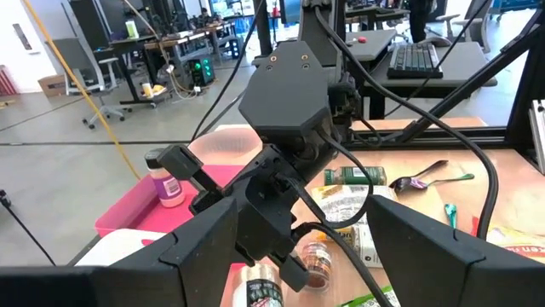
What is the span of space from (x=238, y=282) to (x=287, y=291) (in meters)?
0.075

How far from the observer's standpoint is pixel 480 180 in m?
0.501

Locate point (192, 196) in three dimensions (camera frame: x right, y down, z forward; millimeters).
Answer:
(-171, 83, 569)

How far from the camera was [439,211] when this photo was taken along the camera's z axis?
1.468 feet

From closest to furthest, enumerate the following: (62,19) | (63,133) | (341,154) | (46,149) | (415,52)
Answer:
(341,154) → (415,52) → (46,149) → (63,133) → (62,19)

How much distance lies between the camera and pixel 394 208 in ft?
0.297

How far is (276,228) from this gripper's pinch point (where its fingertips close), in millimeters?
96

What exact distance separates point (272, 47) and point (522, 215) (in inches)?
36.55

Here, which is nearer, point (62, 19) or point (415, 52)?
point (415, 52)

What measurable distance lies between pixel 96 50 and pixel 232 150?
3922 mm

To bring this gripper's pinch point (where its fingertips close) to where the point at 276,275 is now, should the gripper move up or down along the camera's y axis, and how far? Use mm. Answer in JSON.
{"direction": "down", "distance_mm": 123}

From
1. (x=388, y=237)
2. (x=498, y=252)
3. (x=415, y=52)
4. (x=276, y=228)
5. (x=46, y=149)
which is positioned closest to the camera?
(x=498, y=252)

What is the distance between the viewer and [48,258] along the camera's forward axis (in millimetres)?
1602

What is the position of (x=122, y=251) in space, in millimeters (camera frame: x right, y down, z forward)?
(-209, 130, 375)

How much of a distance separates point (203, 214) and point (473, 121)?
31.92 inches

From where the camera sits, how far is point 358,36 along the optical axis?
3.852 ft

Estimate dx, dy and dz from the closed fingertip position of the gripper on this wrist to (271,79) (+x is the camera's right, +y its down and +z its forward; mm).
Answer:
(-13, -74, 90)

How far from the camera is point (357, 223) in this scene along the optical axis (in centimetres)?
39.6

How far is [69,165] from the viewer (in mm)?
2750

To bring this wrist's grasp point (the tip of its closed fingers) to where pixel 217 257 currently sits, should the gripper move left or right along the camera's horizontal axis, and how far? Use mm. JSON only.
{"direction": "left", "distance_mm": 27}

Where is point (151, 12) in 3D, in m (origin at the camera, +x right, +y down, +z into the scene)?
(-1.839, -2.137, 4.068)

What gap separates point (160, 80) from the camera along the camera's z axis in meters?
4.376

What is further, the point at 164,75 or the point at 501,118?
the point at 164,75

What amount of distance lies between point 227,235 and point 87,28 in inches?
185.20

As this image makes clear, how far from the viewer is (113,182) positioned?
92.01 inches

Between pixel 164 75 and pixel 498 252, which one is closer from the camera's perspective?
pixel 498 252

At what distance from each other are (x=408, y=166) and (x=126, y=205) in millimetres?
546
